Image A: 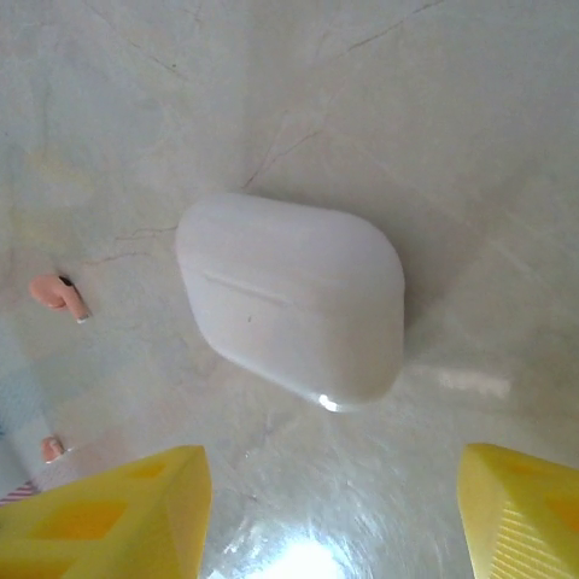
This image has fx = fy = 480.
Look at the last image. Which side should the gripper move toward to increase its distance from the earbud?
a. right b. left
a.
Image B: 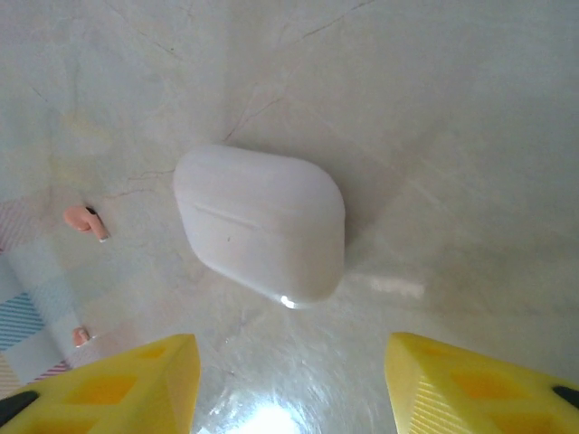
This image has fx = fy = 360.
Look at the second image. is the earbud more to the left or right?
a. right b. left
b.
